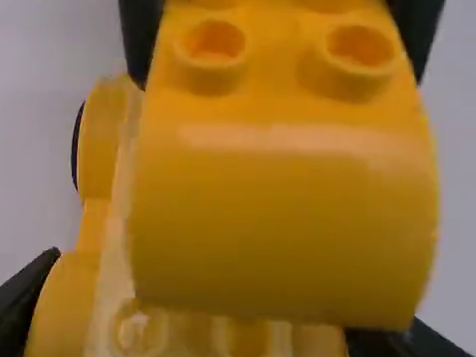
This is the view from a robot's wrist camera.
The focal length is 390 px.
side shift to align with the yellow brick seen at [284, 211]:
0.4 inches to the right
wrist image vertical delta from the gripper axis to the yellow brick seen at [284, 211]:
1.8 inches up
